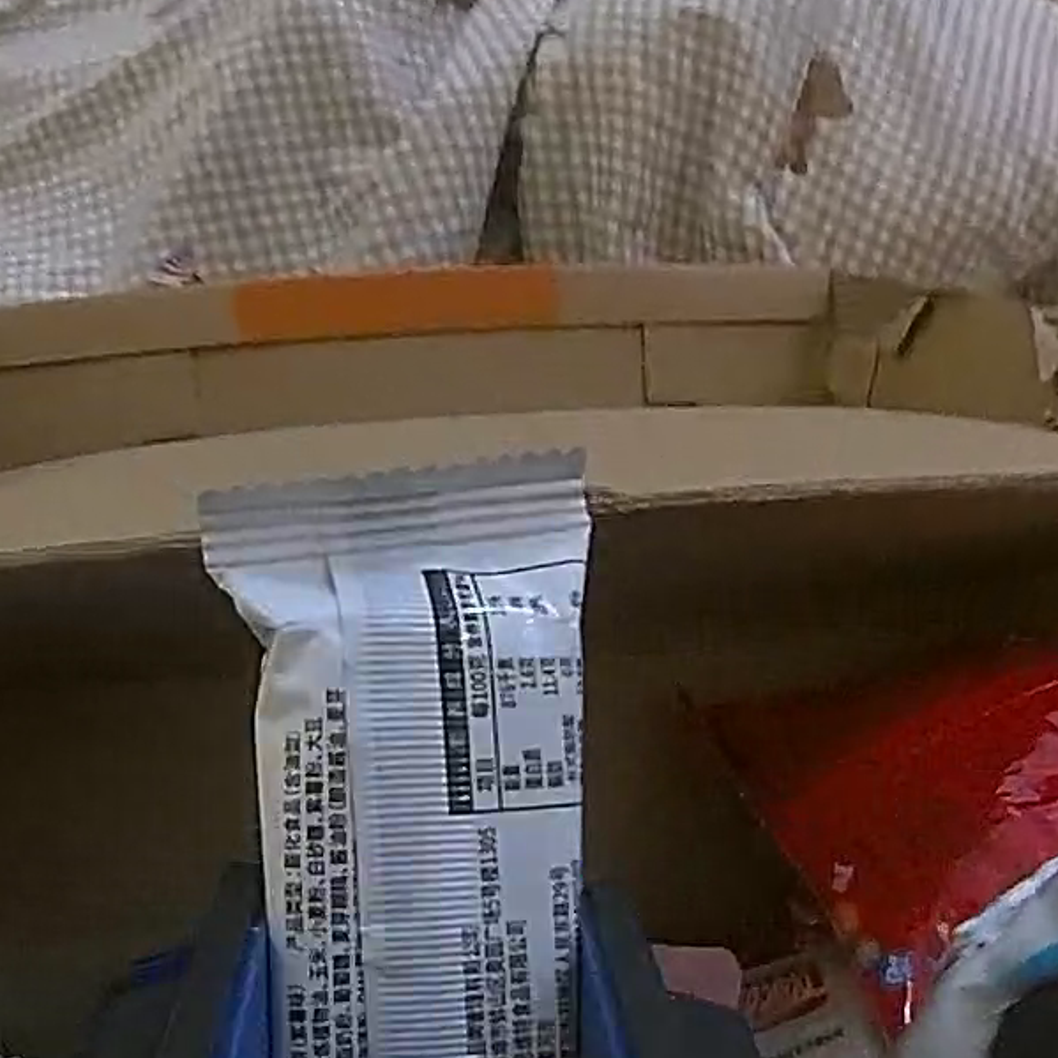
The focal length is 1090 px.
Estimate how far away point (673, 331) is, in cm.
33.4
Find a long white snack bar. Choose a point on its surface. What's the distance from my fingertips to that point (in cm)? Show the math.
Where the fingertips would meet: at (418, 916), depth ≈ 13.1 cm
Long white snack bar: at (408, 604), depth ≈ 11.2 cm
Ahead = object depth - fingertip depth = 11.2 - 13.1 = -1.9 cm
Right of the fingertips ≈ -0.1 cm
Down from the fingertips ≈ -3.8 cm
Total distance = √(ahead² + right² + down²) = √((-1.9)² + (-0.1)² + (-3.8)²) = 4.2 cm
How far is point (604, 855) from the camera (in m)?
0.243
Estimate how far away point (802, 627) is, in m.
0.265
